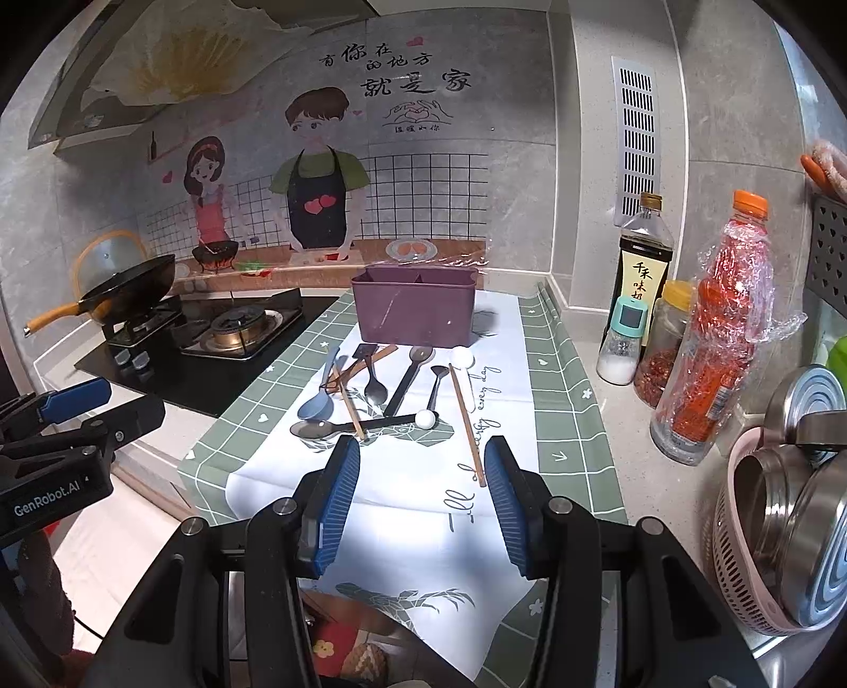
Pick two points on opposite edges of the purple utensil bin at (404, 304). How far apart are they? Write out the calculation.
Real span ≈ 18.2 cm
Opposite edges: (355, 303), (473, 308)
Span in the image = √((473 − 355)² + (308 − 303)²) = 118 px
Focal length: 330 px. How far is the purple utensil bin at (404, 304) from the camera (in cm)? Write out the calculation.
Depth = focal length × real span / span in the image = 330 × 18.2 / 118 = 50.9 cm
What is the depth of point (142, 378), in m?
0.449
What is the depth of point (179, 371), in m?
0.463
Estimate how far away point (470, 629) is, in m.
0.186
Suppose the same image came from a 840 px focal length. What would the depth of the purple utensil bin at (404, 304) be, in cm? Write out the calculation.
Depth = focal length × real span / span in the image = 840 × 18.2 / 118 = 129.6 cm
